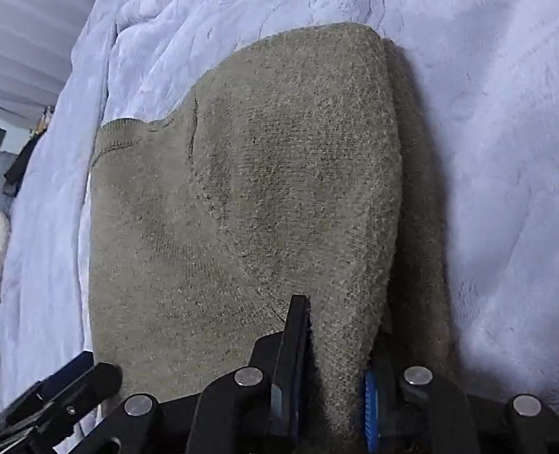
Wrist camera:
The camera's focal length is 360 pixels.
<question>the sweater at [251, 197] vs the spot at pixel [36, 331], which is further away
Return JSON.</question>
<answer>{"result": "spot at pixel [36, 331]"}</answer>
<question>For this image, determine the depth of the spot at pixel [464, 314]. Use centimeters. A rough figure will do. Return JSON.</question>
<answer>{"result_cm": 11}</answer>
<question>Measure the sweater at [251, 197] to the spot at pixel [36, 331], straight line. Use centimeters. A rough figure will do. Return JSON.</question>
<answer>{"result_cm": 66}</answer>
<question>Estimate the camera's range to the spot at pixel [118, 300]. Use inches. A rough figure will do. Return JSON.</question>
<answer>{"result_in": 7}</answer>
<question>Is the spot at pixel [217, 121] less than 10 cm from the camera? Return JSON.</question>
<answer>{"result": false}</answer>
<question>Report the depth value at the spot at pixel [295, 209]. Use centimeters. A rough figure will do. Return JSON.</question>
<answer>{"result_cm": 12}</answer>
